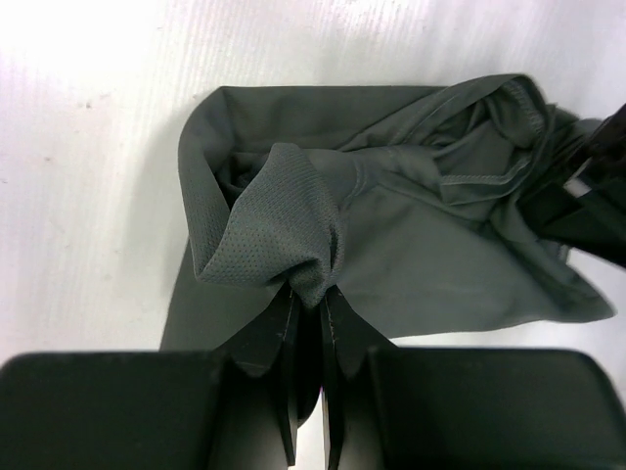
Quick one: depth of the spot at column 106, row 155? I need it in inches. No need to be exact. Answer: about 8 inches
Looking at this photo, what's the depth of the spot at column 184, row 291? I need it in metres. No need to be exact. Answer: about 0.23 metres
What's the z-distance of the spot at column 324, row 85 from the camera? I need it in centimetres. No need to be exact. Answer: about 22 centimetres
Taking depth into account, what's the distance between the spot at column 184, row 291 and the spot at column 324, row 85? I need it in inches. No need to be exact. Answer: about 6 inches
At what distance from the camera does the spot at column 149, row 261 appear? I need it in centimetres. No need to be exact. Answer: about 23 centimetres
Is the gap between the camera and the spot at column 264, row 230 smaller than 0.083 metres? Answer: no
